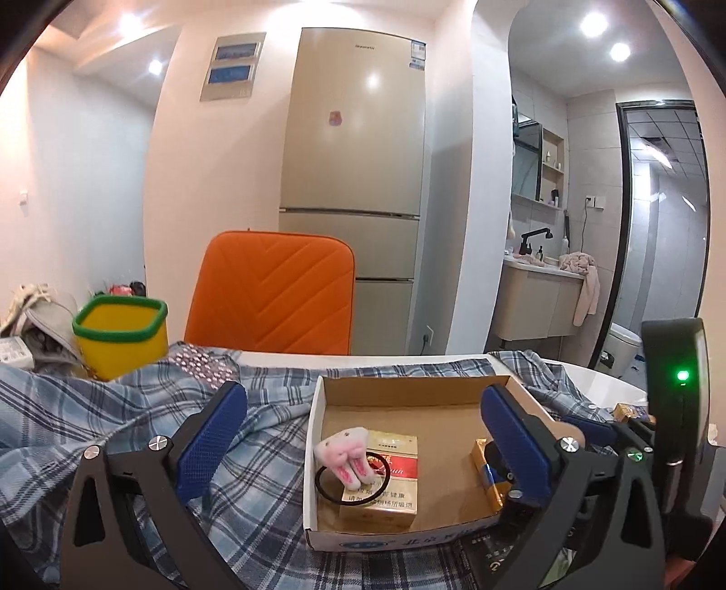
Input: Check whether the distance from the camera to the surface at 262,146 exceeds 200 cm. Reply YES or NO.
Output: NO
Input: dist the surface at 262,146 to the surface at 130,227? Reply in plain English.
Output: Approximately 215.9 cm.
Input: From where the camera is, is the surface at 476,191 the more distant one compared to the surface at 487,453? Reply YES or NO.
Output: YES
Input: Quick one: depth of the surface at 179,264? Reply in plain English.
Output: It's about 135.6 cm away.
